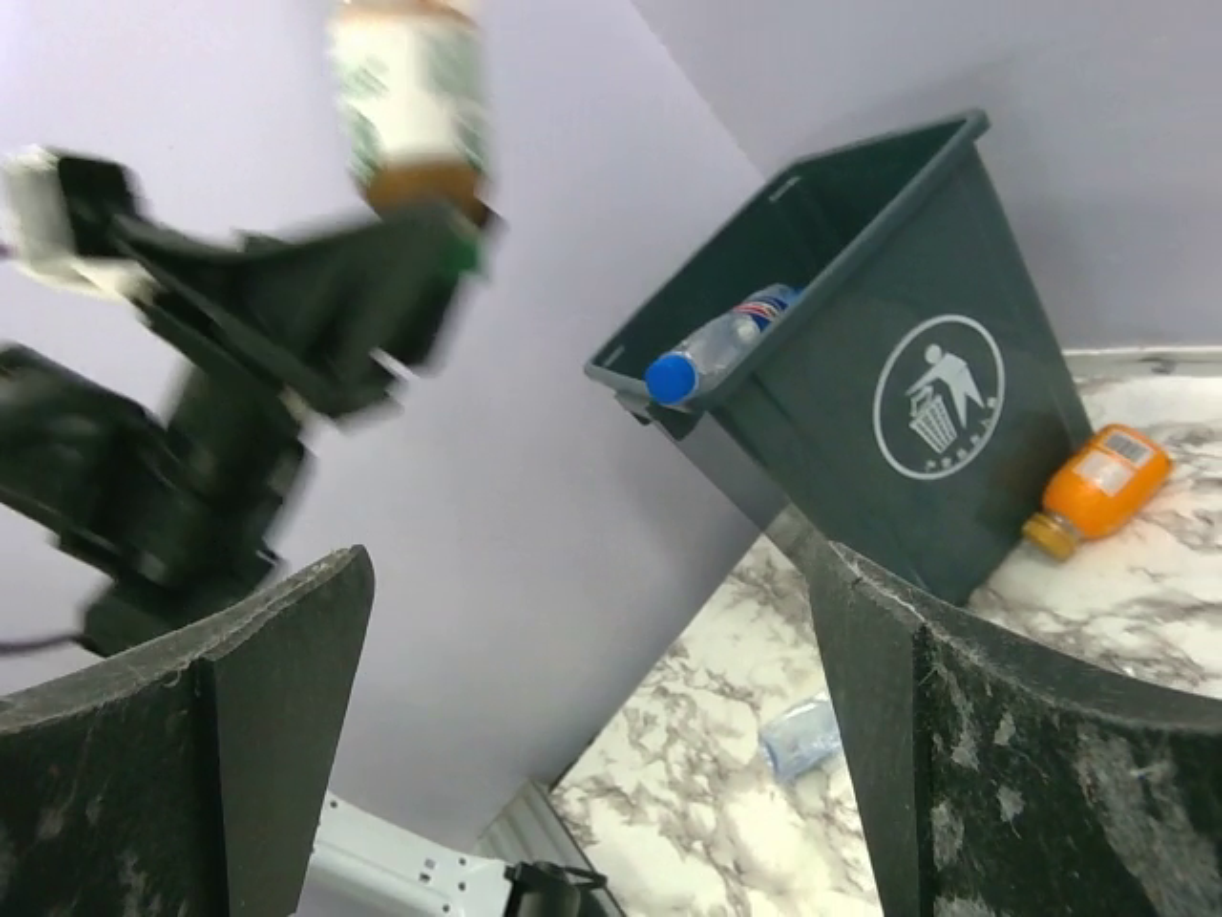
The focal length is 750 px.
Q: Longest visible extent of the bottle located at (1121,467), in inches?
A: 4.7 inches
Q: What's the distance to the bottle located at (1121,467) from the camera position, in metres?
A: 0.600 metres
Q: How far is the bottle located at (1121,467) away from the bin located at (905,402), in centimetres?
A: 19.6 centimetres
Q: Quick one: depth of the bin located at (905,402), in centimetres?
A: 57.3 centimetres
